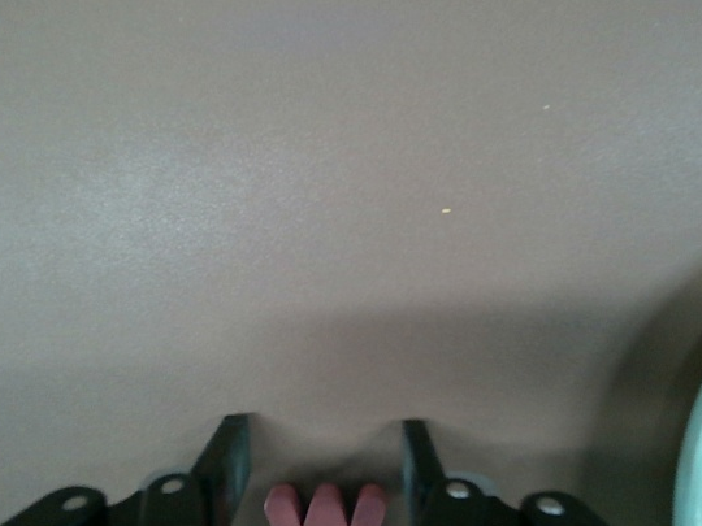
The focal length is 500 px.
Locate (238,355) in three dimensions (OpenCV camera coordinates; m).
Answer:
(-0.035, 0.029, 0.158)

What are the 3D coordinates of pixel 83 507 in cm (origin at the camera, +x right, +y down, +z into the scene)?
(-5.7, 5.2, 10.8)

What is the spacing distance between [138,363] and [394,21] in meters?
0.136

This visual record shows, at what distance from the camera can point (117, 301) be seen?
16.1cm

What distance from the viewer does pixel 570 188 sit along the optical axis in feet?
0.510

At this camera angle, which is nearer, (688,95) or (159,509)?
(159,509)

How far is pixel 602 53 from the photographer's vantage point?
0.156m

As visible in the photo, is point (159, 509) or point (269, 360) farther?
point (269, 360)

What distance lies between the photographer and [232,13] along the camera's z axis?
0.162 m

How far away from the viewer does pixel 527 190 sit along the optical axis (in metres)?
0.156

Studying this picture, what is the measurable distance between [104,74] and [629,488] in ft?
0.690

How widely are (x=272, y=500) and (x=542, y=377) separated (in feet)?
0.294

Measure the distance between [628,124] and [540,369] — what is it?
0.269 feet

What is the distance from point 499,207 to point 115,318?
0.126 metres

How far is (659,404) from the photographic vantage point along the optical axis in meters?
0.151

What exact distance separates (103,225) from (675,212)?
0.180 metres

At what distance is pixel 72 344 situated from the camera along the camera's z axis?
0.527 feet

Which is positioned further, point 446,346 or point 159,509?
point 446,346

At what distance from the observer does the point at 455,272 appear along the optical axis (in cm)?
15.6

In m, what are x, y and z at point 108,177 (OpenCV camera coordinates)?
(-0.078, -0.028, 0.162)

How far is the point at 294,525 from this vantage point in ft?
0.472
